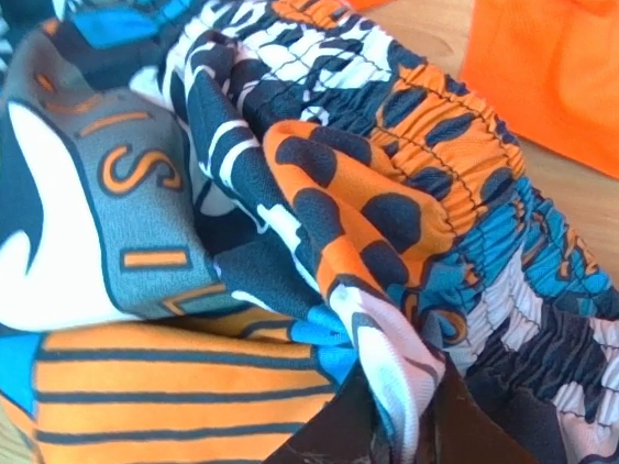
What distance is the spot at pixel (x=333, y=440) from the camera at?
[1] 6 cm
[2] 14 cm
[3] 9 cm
[3]
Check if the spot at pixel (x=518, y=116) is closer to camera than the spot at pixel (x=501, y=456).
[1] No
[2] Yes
[1]
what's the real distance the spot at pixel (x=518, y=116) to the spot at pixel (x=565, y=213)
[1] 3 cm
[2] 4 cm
[2]
